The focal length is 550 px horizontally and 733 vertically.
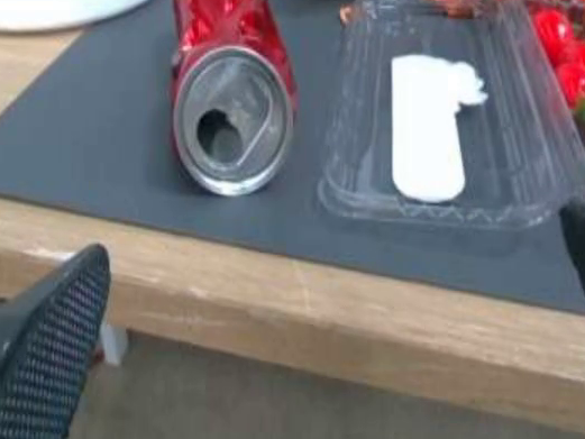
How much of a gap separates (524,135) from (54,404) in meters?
0.243

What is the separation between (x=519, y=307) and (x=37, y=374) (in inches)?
7.24

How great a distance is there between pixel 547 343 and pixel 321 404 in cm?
94.9

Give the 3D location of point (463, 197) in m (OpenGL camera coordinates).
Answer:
(0.080, 0.008, -0.257)

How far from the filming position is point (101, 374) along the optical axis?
3.736 feet

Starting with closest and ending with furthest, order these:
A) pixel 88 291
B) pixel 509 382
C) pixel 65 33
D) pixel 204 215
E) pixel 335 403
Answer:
1. pixel 88 291
2. pixel 509 382
3. pixel 204 215
4. pixel 65 33
5. pixel 335 403

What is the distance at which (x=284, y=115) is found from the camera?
0.803ft

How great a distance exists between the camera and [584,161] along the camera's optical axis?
0.230 metres

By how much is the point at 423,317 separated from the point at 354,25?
0.197m

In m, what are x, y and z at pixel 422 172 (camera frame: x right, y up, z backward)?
(0.063, 0.018, -0.268)

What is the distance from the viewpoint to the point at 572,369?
0.199 metres

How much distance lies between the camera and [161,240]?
237 mm

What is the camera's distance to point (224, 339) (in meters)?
0.222

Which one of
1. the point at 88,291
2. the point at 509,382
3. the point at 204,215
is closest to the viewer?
the point at 88,291

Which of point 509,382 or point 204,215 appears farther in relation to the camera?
point 204,215

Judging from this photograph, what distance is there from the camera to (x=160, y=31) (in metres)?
0.376

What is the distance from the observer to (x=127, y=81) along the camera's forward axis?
32.7 cm

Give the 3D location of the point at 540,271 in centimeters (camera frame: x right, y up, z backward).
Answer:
(10.4, -1.6, -23.1)

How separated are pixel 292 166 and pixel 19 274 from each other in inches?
5.11

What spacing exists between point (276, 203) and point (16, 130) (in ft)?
0.481

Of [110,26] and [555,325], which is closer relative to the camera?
[555,325]

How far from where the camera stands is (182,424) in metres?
1.072

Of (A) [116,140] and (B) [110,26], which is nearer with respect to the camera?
(A) [116,140]
